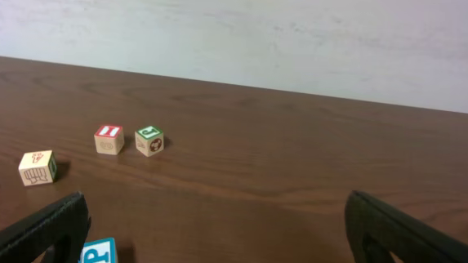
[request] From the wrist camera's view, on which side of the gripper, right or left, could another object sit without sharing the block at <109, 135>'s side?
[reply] right
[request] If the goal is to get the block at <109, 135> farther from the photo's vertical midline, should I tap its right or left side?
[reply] right
